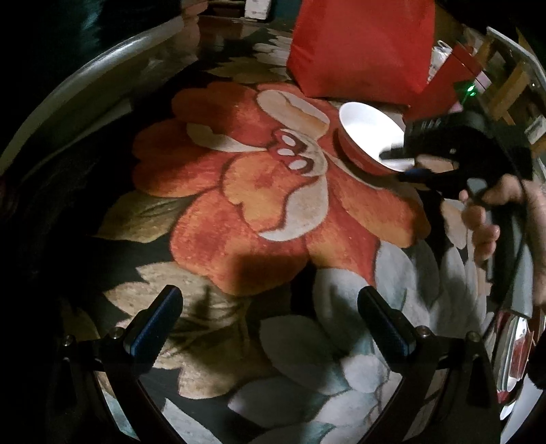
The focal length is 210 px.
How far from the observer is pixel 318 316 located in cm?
17.0

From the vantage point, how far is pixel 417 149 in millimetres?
159

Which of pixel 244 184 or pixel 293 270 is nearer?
pixel 293 270

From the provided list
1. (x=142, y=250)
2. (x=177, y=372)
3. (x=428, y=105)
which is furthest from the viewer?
(x=428, y=105)

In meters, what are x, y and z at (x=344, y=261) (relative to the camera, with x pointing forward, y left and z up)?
(0.192, -0.070, -0.032)

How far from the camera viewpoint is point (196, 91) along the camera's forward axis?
240 millimetres

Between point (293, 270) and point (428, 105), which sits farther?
point (428, 105)

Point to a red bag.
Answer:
(358,47)

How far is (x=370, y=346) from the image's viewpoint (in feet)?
0.543

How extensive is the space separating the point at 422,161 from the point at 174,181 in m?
0.380

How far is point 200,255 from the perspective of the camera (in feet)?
0.557

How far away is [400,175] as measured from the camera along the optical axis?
0.759ft

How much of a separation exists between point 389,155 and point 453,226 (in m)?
0.189

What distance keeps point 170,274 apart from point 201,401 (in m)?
0.114

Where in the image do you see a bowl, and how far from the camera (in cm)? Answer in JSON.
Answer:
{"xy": [369, 133], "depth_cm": 23.7}

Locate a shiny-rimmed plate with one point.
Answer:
(512, 345)

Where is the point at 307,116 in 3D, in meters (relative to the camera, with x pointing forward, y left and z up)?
(0.259, -0.049, 0.153)

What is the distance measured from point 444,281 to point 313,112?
30.2 cm

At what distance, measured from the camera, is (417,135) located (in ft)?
0.472

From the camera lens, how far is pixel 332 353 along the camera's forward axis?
0.520ft
